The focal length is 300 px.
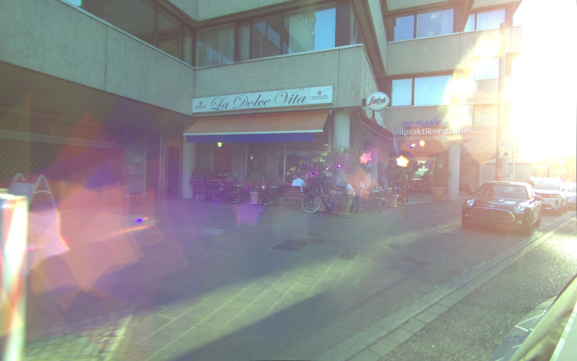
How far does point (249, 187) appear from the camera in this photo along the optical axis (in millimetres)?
12628

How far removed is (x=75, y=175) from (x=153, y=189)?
5.26 meters

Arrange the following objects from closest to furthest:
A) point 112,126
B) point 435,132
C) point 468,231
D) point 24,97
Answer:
point 468,231 < point 24,97 < point 112,126 < point 435,132

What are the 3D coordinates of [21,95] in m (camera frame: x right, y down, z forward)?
(-7.91, -2.35, 8.98)

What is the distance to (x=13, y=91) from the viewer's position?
8.58 meters

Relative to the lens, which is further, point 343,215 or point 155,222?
point 343,215

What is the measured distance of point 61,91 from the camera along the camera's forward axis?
8.99 meters

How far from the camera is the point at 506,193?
9.15 metres

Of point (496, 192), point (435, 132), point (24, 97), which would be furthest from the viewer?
point (435, 132)

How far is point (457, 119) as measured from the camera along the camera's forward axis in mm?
17090

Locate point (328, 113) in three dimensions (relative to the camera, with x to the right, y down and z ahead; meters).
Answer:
(1.72, -2.35, 11.56)

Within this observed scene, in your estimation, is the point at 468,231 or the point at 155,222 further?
the point at 468,231

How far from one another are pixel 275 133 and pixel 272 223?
12.6 ft

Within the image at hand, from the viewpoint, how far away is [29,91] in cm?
878

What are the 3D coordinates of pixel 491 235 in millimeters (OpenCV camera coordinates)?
(5421, 1470, 7835)

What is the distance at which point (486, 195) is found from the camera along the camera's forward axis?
9.26 m

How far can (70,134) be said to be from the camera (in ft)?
36.2

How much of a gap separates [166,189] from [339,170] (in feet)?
30.8

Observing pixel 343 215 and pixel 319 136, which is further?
pixel 319 136

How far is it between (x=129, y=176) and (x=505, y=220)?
1408 centimetres

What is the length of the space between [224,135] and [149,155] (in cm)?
516

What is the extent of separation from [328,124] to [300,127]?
6.02 ft

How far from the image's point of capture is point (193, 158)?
44.1 feet
